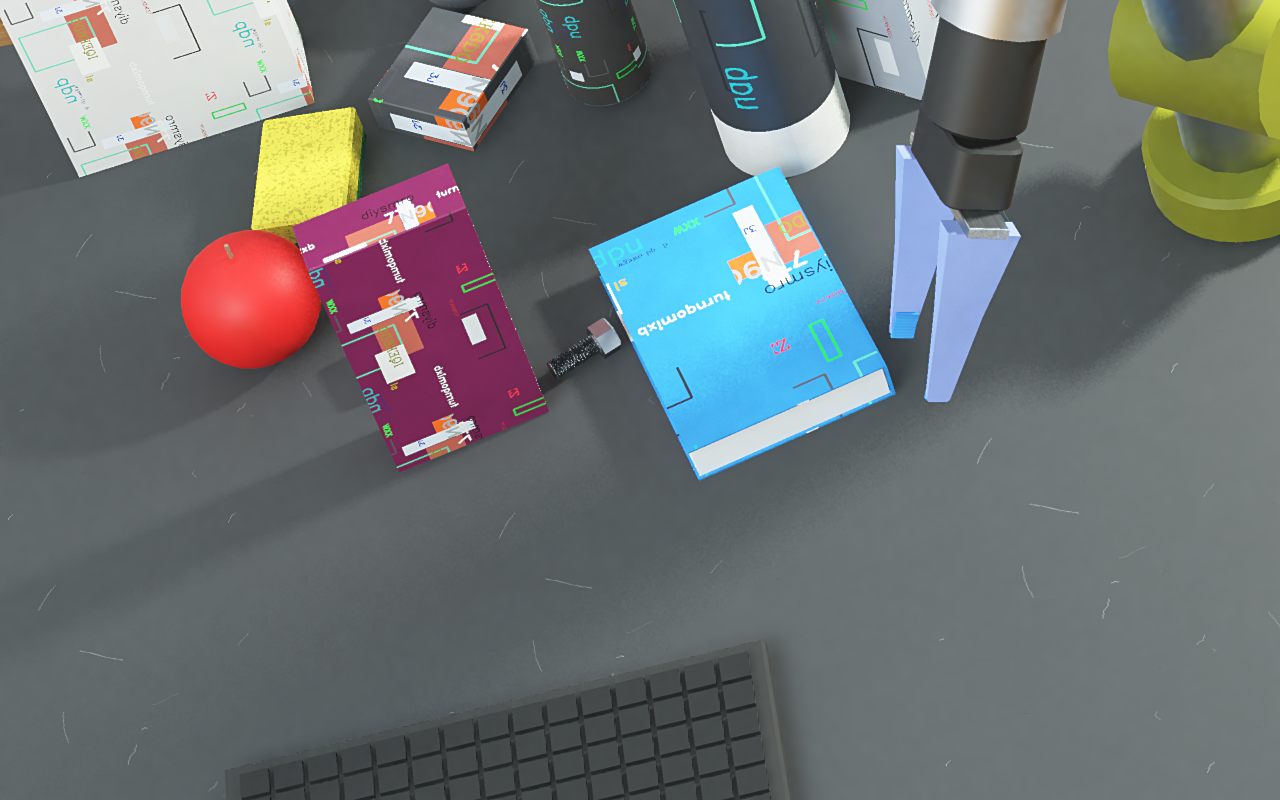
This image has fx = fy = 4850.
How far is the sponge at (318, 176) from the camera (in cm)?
289.1
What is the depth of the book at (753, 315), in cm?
274.5
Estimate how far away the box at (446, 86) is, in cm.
296.6
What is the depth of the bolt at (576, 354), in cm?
271.6
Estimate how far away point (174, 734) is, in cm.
265.6
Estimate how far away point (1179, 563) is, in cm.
256.0
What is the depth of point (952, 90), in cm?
235.3
